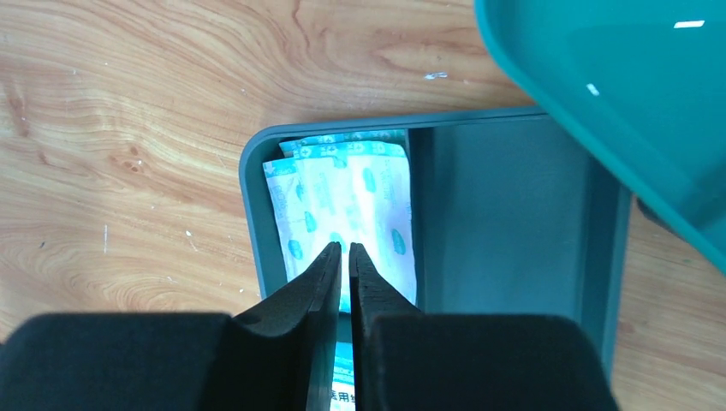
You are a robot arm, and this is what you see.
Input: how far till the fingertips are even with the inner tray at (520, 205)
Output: about 2.5 cm
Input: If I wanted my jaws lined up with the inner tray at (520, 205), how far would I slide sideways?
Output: 7.8 cm right
